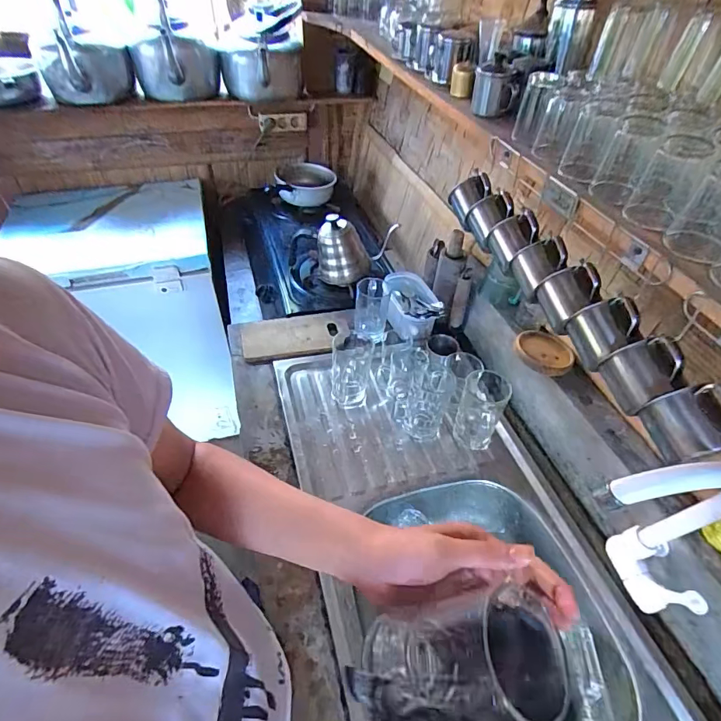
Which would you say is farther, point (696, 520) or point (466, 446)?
point (466, 446)

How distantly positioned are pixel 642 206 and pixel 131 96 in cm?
123.3

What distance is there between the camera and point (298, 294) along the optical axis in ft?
3.597

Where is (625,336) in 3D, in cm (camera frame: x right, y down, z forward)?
(28.1, -2.6, 46.3)

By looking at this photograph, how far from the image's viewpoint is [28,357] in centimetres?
22.9

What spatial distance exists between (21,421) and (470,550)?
11.24 inches

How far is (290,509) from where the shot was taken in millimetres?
392

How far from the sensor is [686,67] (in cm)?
52.2

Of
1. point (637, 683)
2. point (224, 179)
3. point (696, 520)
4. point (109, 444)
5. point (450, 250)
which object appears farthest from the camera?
point (224, 179)

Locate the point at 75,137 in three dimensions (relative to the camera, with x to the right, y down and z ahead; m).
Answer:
(-0.778, -0.610, 1.194)

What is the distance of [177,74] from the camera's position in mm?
1067

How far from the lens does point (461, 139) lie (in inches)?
40.56

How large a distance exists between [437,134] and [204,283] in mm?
724

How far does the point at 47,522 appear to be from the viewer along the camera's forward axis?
21.2cm

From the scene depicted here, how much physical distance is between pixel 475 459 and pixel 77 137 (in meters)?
1.324

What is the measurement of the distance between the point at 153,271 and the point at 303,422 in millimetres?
634

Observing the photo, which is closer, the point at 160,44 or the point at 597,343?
the point at 597,343

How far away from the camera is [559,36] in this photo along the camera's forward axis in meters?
0.637

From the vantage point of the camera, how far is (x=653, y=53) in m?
0.539

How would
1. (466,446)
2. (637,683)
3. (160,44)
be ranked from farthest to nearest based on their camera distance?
(160,44) → (466,446) → (637,683)

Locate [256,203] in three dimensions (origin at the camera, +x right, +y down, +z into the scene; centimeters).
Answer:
(-33.8, -50.6, 141.3)

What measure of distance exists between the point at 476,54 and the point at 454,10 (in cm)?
21.2

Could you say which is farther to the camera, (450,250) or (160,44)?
(160,44)
